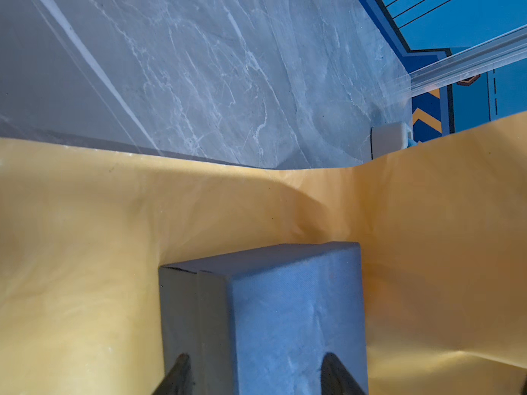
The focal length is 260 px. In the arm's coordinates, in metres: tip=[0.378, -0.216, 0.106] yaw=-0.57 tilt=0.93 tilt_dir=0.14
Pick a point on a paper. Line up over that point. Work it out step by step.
Paper: at (43, 230)
Where the gripper would land: (217, 353)
Error right in the image ≈ -0.053 m
Error up in the image ≈ 0.051 m
Image right, in the arm's axes = (cos(yaw), sin(yaw)) = (cos(-0.57), sin(-0.57)) = (0.842, -0.540)
Image up, in the arm's axes = (-sin(yaw), cos(yaw)) = (0.540, 0.842)
Move = error right · image right + error up · image up = -0.053 · (0.842, -0.540) + 0.051 · (0.540, 0.842) = (-0.017, 0.072) m
New position = tip + move = (0.378, -0.216) + (-0.017, 0.072) = (0.361, -0.144) m
Distance to move = √((-0.017)² + 0.072²) = 0.074 m
Lined up to begin with (within 0.02 m)? 0.074 ≥ 0.02, so no
